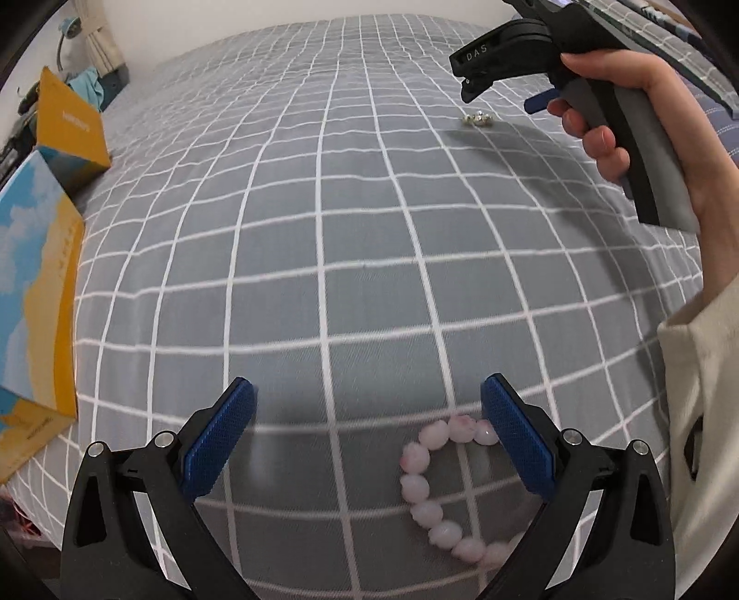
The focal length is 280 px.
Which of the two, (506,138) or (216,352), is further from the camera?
(506,138)

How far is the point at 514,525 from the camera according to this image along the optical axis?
0.261ft

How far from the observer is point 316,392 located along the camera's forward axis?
0.115 meters

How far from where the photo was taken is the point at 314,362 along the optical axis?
0.120 m

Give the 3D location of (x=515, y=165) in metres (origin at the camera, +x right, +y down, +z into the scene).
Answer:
(0.123, -0.115, 0.193)

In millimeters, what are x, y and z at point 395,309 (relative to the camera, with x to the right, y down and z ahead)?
(13, 2, 131)

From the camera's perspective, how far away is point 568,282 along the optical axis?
13.8cm

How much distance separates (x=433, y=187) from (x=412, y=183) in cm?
1.4

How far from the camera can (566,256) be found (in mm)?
147

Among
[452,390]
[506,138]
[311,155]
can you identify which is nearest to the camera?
[452,390]

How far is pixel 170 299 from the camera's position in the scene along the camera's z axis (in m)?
0.137

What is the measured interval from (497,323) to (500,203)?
0.297 feet

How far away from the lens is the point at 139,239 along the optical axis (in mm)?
161

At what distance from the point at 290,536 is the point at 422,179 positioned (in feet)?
0.697

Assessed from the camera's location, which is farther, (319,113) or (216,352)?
(319,113)

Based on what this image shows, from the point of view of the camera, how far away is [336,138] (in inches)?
8.29

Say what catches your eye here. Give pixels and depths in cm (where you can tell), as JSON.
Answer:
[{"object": "pink bead bracelet", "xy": [434, 489]}, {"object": "grey checked bedspread", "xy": [347, 222], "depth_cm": 15.6}]

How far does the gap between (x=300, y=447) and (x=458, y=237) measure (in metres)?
0.132
